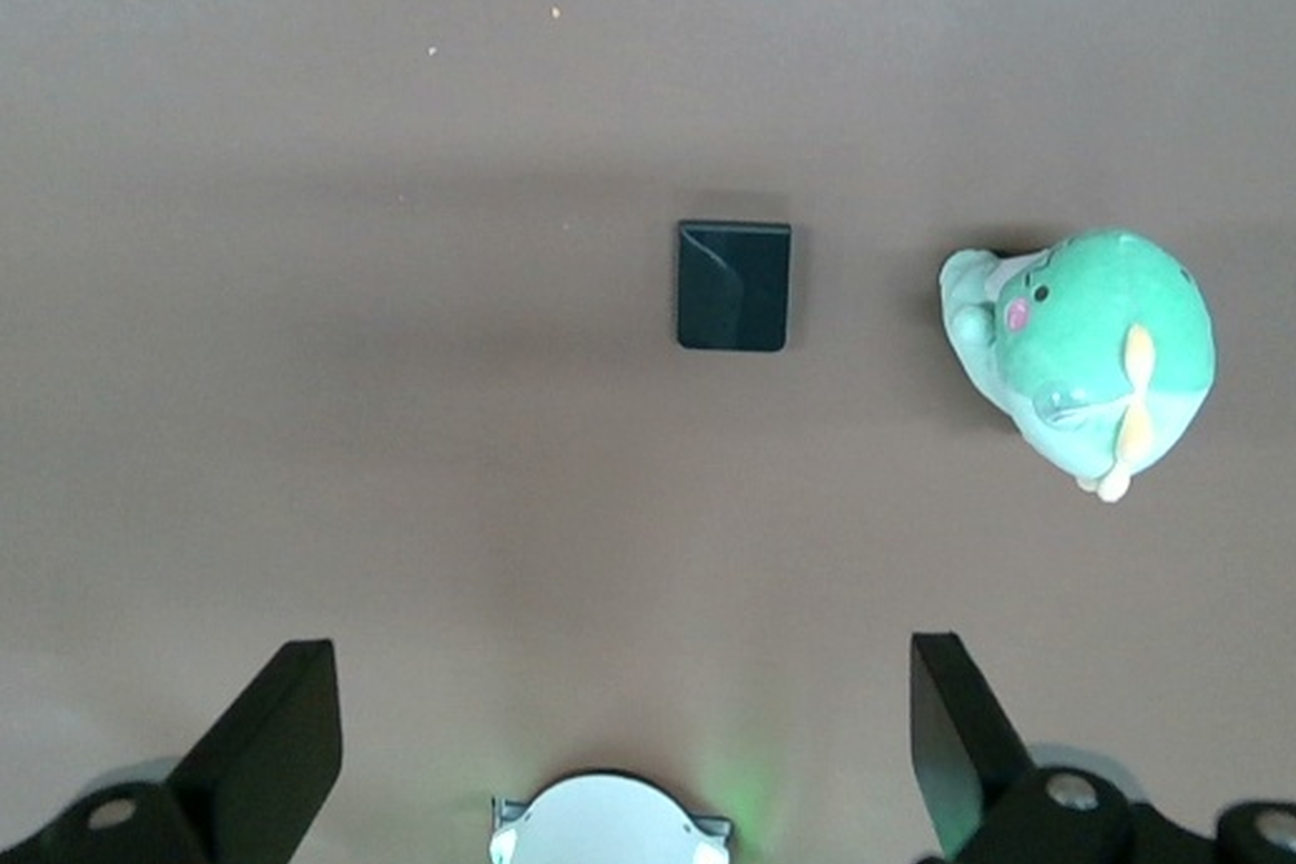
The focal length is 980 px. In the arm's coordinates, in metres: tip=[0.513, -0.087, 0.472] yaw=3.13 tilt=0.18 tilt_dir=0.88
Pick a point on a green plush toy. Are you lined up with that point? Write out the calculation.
Green plush toy: pixel (1088, 335)
Where the gripper would land: (748, 204)
Gap right in the image ≈ 0.166 m
Gap up in the image ≈ -0.034 m
Image right, in the arm's axes = (cos(yaw), sin(yaw)) = (cos(3.13), sin(3.13)) = (-1.000, 0.012)
Image up, in the arm's axes = (-sin(yaw), cos(yaw)) = (-0.012, -1.000)
Move = gap right × image right + gap up × image up = 0.166 × (-1.000, 0.012) + (-0.034) × (-0.012, -1.000) = (-0.166, 0.036) m
Goal = tip + move = (0.513, -0.087) + (-0.166, 0.036) = (0.347, -0.051) m
Distance to move = √((-0.166)² + 0.036²) = 0.170 m
Lined up (within 0.02 m)? 0.170 ≥ 0.02, so no
